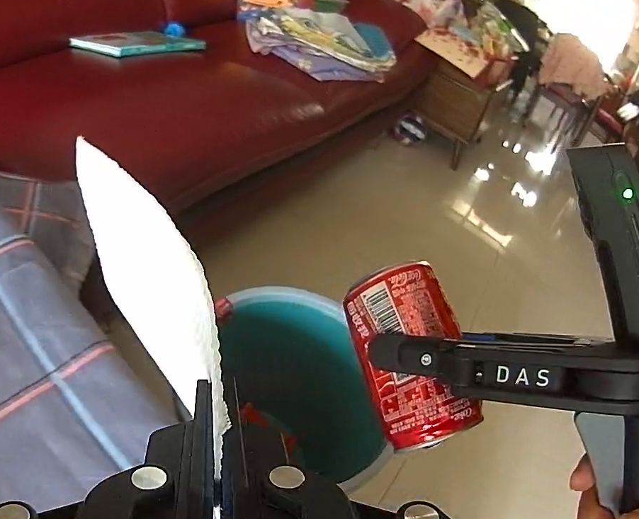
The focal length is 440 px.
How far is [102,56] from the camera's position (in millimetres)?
812

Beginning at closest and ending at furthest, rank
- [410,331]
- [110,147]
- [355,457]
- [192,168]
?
[410,331] → [355,457] → [110,147] → [192,168]

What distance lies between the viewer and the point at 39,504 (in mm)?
200

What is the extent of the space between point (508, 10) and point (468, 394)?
3.68 metres

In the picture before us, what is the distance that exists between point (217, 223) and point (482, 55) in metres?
1.37

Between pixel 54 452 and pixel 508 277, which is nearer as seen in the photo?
pixel 54 452

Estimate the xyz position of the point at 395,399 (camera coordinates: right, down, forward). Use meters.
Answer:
(0.041, 0.069, 0.210)

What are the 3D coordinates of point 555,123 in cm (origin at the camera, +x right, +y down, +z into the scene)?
(223.6, -122.8, 345.9)

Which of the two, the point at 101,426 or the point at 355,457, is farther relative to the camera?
the point at 355,457

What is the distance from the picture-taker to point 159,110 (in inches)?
28.15

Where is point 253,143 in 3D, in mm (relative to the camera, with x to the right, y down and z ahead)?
(-119, -224, 811)

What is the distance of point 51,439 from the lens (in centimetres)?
23.4

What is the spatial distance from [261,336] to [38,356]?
272 millimetres

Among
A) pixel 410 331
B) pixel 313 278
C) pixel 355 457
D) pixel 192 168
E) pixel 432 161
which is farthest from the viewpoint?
pixel 432 161

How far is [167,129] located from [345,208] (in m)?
0.80

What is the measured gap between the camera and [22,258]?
324 mm

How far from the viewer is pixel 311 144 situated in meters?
1.00

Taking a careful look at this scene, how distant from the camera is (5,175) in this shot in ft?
1.49

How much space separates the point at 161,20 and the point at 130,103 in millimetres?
582

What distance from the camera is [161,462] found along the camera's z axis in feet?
0.26

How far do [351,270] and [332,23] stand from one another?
0.70 m

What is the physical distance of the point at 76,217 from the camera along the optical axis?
0.50 meters
